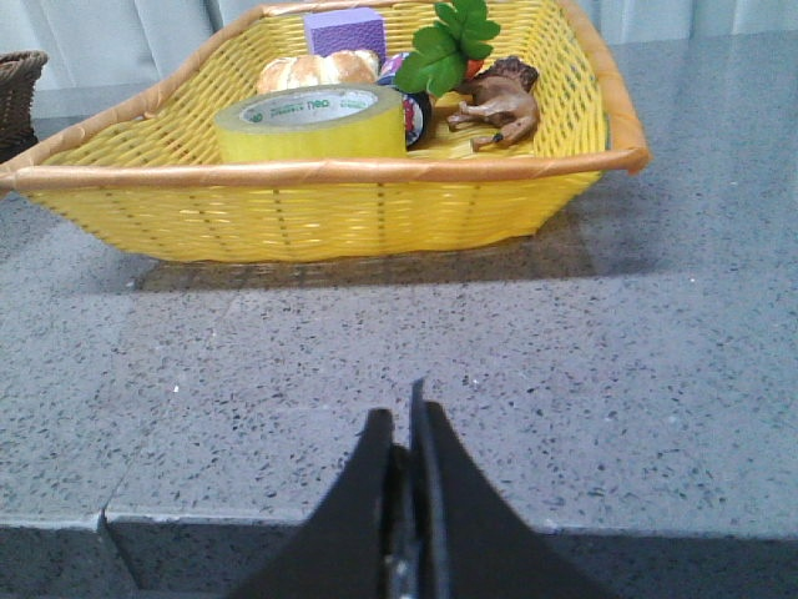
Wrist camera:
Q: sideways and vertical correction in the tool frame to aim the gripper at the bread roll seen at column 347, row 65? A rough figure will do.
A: 42 millimeters to the left, 63 millimeters up.
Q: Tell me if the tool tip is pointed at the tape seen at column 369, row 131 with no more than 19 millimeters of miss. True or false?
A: False.
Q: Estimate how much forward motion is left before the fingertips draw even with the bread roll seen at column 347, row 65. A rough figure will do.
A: About 391 millimeters.
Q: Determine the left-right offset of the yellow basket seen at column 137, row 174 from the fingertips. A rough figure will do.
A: 117 millimeters to the left.
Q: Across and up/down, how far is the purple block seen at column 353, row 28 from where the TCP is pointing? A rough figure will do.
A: 40 millimeters to the left, 90 millimeters up.
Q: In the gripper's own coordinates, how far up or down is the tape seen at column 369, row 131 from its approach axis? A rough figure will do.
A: 32 millimeters up.
